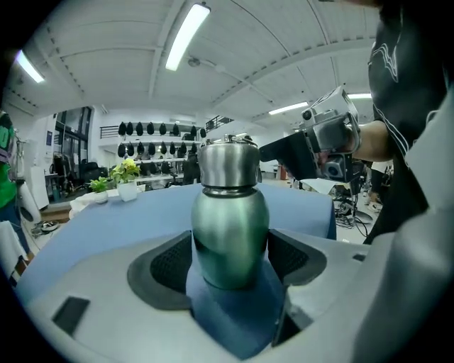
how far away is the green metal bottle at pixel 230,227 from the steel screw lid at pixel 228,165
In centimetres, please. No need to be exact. 4
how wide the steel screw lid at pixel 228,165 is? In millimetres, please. 49
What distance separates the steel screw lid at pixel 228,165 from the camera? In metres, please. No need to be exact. 0.08
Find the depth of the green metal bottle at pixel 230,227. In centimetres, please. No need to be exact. 6
